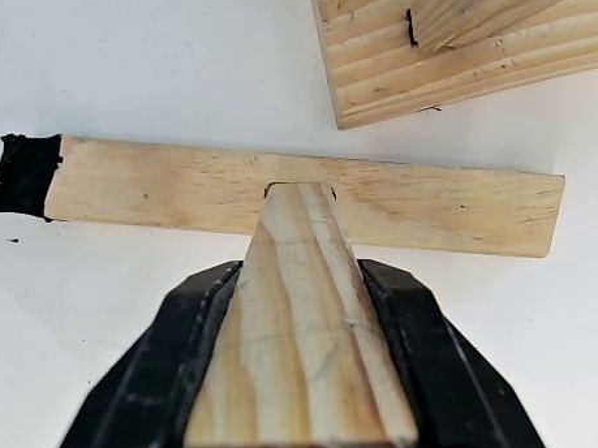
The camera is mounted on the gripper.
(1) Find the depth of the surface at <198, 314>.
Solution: around 2.6 inches
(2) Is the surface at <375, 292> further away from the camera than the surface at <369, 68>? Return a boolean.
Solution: false
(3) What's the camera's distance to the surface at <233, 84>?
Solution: around 6.9 inches
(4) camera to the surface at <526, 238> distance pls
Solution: around 6.3 inches
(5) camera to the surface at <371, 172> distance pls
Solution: around 6.3 inches
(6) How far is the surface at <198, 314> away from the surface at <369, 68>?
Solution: around 4.7 inches
